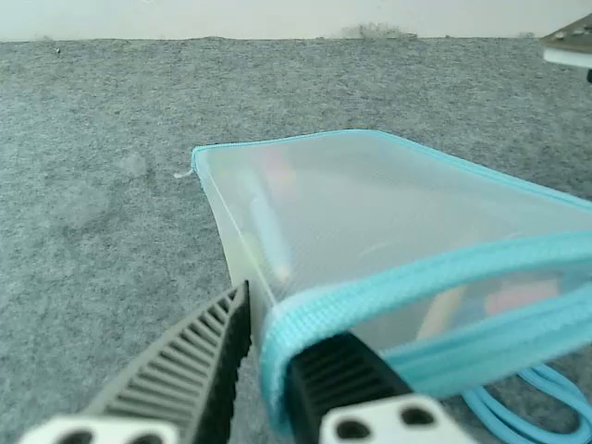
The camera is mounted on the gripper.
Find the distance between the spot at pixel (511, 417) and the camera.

0.175 m

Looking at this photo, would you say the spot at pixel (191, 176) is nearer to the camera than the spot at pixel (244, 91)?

yep

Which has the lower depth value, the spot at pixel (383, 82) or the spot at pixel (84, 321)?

the spot at pixel (84, 321)

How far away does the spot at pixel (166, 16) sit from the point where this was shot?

0.398 m

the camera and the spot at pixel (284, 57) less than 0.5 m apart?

yep

